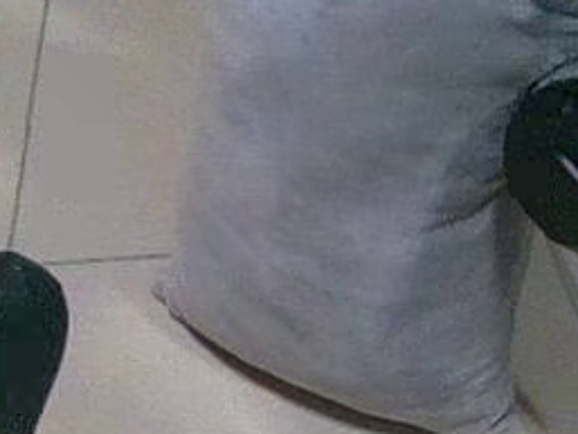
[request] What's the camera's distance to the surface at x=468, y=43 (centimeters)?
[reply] Somewhere near 42.5 cm.
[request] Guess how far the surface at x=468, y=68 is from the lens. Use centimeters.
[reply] Somewhere near 43.2 cm.
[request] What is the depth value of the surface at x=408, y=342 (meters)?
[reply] 0.547 m, roughly.
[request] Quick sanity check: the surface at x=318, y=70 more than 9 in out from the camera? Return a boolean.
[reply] True
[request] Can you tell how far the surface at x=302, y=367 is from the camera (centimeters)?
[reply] The surface at x=302, y=367 sits about 59.7 cm away.
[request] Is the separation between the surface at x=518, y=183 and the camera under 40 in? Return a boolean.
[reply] True
